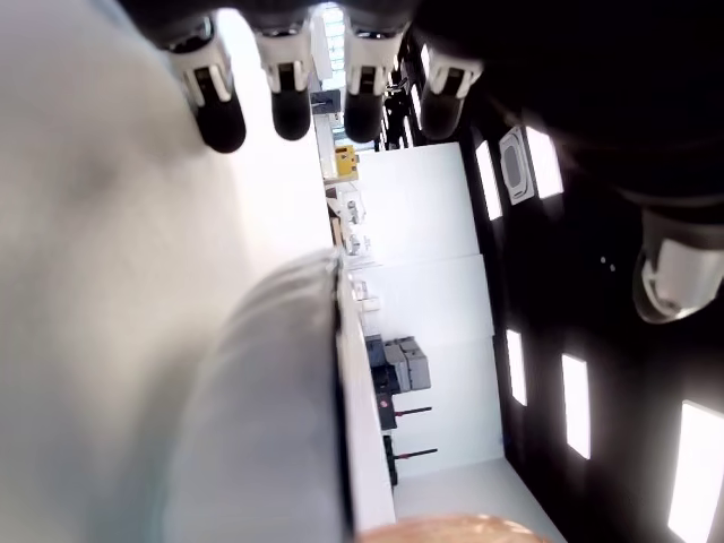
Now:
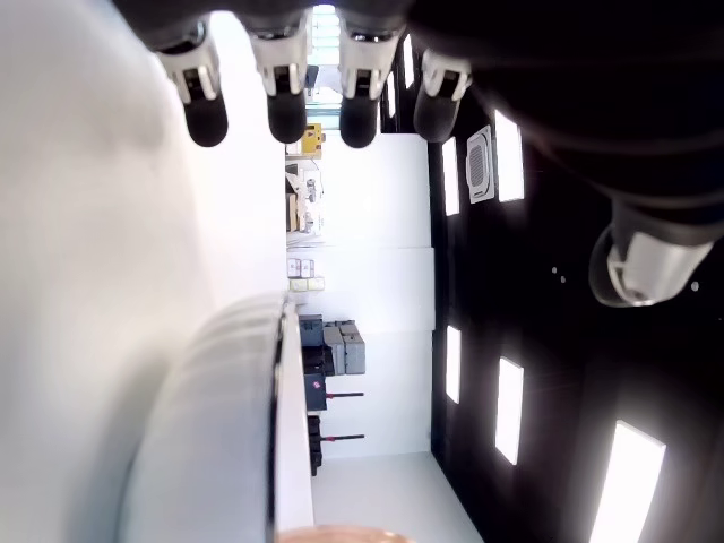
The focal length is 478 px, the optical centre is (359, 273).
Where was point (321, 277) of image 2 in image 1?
[376, 297]
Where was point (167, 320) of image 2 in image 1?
[212, 307]
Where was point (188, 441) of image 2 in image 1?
[230, 393]
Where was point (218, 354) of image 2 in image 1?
[265, 297]
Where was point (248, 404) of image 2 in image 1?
[304, 335]
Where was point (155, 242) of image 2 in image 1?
[189, 219]
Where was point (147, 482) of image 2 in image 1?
[181, 456]
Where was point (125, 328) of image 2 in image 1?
[157, 301]
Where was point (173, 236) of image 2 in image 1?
[210, 220]
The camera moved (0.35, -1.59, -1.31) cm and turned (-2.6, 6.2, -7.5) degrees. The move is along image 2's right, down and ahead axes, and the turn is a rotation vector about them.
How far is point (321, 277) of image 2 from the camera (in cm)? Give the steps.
In image 1: (376, 297)
Lens distortion: small
Corrected for the turn = (376, 297) rotated by (2.6, -6.2, 7.5) degrees = (322, 274)
Shift in y = 274 - 277 = -3 px, too small to triangulate
Depth by eye: about 403.1 cm
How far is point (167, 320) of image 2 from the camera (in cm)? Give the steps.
In image 1: (212, 307)
Lens distortion: too large to triangulate
Depth by eye: about 12.8 cm
